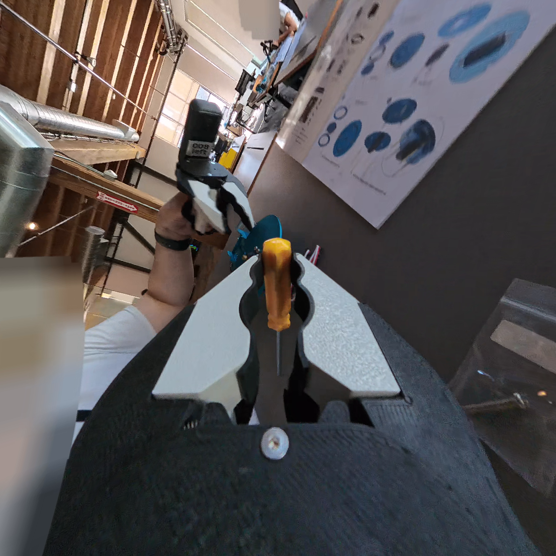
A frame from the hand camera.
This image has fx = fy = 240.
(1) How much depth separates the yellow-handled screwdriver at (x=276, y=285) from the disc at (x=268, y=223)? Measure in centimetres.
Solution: by 15 centimetres
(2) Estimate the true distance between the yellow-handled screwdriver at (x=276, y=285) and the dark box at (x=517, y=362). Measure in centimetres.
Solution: The distance is about 11 centimetres.
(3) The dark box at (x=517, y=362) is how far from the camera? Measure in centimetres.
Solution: Somewhere near 9 centimetres.
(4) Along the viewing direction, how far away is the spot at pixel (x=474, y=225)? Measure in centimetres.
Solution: Looks like 12 centimetres.
